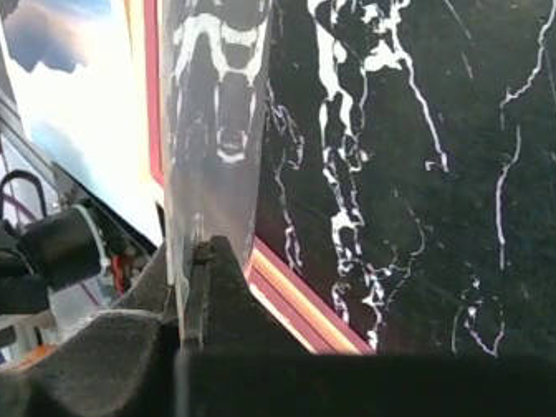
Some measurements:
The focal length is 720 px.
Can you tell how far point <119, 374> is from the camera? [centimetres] 7.6 centimetres
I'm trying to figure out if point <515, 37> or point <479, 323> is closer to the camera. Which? point <515, 37>
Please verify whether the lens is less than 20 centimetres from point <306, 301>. no
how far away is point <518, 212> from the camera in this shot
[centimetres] 24.2 centimetres
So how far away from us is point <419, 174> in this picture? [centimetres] 27.3 centimetres
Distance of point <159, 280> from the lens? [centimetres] 11.3 centimetres
